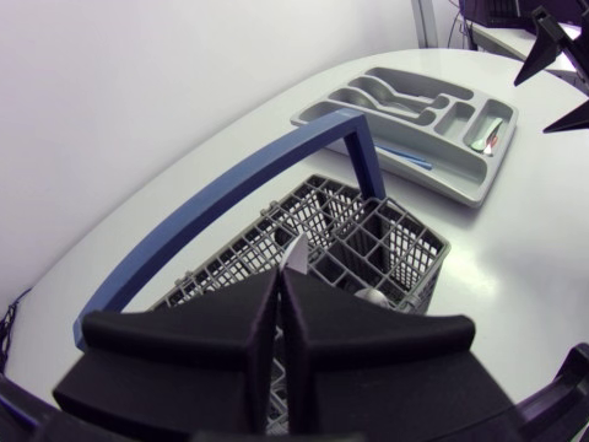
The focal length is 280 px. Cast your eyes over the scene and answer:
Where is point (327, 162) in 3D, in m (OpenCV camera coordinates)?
(0.056, -0.100, 0.469)

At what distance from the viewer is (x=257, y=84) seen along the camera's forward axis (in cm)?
70.4

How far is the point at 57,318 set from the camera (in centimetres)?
40.4

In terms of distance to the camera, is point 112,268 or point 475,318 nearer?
point 475,318

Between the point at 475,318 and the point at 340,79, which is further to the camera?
the point at 340,79

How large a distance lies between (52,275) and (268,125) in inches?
27.21

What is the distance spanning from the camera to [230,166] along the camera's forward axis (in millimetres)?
554

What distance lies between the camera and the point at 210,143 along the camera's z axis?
2.169 feet

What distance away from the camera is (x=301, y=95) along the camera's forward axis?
69.2 centimetres

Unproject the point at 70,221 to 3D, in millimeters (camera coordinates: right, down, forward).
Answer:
(-572, 14, 546)

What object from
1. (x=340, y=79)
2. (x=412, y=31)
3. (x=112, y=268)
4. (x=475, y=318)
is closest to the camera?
(x=475, y=318)

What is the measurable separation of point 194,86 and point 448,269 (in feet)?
2.174

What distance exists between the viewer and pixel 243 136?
2.040ft

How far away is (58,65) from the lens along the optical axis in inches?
14.43

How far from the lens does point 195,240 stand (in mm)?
438

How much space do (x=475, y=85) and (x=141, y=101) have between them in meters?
0.799

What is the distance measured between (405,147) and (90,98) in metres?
0.662

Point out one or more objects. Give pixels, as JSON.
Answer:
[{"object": "blue handle", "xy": [231, 198]}]
